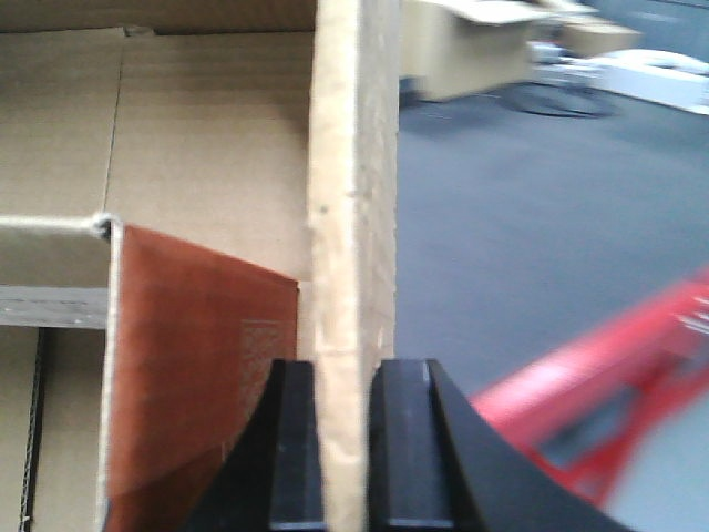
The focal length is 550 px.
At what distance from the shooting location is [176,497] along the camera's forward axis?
115 mm

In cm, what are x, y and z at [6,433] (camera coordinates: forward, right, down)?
(27.0, -17.1, 9.1)

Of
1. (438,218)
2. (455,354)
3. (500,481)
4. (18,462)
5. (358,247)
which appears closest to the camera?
(500,481)

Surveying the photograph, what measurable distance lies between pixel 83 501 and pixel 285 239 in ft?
0.530

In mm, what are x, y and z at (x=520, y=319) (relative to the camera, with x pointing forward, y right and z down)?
(666, 199, 87)

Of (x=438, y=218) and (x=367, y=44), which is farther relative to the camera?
(x=438, y=218)

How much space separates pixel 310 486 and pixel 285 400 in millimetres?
17

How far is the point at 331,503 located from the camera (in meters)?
0.079

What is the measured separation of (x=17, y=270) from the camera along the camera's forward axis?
12.6 cm

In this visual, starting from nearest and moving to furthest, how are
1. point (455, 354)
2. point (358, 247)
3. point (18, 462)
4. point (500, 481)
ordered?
point (500, 481)
point (358, 247)
point (18, 462)
point (455, 354)

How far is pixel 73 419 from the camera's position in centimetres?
27.7

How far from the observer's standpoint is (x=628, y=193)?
37.70 inches

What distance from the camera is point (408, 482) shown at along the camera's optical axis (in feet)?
0.250

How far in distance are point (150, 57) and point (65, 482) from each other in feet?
0.738

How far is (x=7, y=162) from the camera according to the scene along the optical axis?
1.024 ft

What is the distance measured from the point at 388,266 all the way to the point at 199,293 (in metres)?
0.053

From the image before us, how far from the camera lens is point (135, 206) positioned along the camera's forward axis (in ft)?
0.975

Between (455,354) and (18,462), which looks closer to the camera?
(18,462)

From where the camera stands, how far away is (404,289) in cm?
71.0

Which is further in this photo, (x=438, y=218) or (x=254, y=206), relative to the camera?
(x=438, y=218)

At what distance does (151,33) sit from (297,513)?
1.001ft

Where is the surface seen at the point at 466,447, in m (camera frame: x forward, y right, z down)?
(0.078, 0.016, 0.028)
